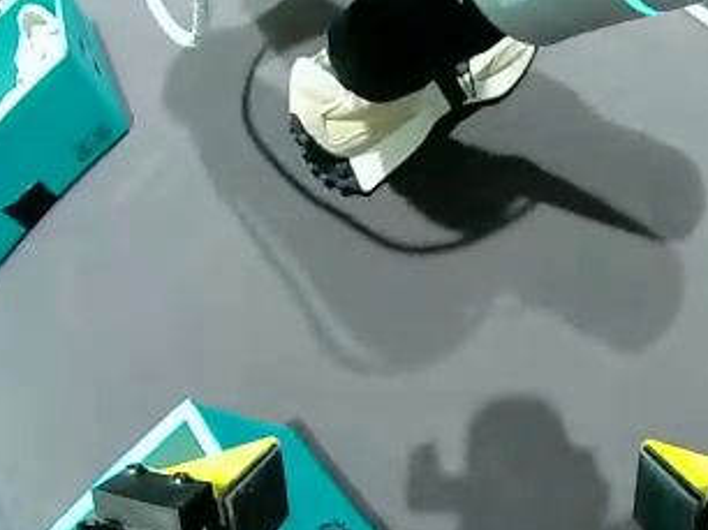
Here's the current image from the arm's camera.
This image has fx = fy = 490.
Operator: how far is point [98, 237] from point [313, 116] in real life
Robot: 28.6 cm.
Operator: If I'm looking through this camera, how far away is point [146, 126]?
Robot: 53.0 cm.
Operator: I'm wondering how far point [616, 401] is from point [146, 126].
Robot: 55.6 cm.
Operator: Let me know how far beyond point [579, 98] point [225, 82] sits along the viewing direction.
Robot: 11.4 cm.
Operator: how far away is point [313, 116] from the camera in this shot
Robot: 36.3 cm.
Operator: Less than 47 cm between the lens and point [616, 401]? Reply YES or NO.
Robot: YES.
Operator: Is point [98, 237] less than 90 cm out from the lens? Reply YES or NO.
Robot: YES.
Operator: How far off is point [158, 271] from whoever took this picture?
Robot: 44.1 cm.
